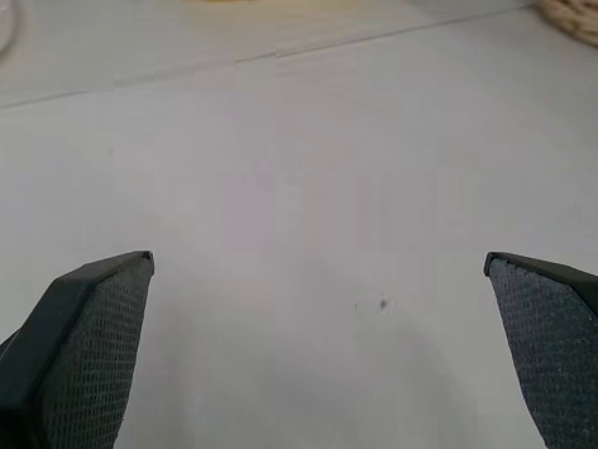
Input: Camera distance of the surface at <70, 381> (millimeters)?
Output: 64 mm
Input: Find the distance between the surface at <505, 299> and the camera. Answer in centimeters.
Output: 9.9 cm
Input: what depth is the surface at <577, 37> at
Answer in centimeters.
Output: 39.0 cm
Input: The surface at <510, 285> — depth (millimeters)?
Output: 97 mm
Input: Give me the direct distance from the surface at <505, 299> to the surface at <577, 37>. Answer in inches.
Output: 14.7 in
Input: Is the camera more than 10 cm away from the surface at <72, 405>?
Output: no
